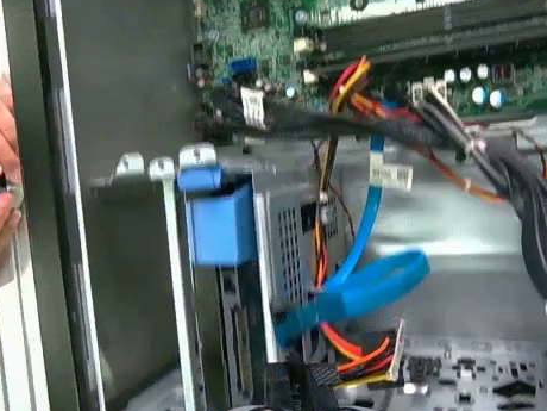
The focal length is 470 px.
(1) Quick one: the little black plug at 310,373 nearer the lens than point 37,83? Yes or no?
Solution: Yes.
